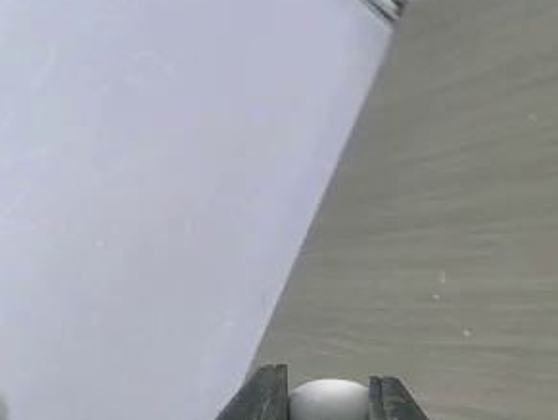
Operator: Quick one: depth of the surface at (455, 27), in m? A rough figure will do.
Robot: Depth: 0.79 m.
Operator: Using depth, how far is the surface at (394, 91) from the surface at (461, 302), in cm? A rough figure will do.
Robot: Estimated: 34 cm.
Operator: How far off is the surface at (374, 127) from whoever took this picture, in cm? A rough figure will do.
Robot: Estimated at 81 cm.
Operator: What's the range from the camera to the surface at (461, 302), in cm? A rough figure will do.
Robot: 55 cm or so.
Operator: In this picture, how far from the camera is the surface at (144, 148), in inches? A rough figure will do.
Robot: Depth: 32 in.
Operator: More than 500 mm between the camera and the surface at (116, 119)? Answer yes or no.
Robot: yes
